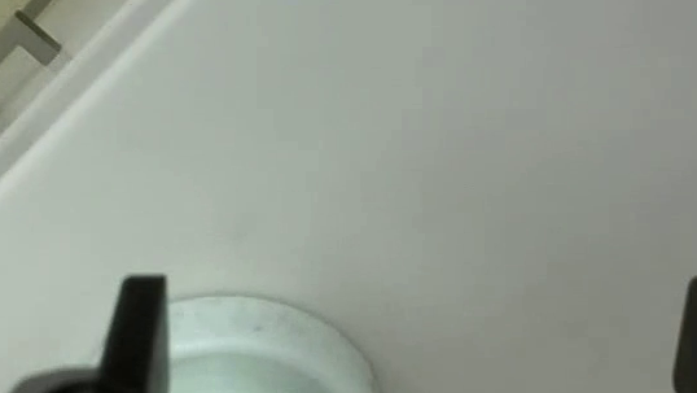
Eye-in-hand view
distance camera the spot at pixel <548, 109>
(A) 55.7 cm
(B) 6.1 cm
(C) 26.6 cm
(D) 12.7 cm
(C) 26.6 cm
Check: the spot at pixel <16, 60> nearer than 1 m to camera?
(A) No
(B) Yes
(B) Yes
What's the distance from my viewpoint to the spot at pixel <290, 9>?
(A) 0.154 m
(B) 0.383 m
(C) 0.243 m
(C) 0.243 m
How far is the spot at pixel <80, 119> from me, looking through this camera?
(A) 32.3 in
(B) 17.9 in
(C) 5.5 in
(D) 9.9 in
(D) 9.9 in
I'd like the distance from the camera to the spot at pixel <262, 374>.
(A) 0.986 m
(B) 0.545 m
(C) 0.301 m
(C) 0.301 m
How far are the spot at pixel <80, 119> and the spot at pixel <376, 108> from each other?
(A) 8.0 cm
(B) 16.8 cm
(A) 8.0 cm
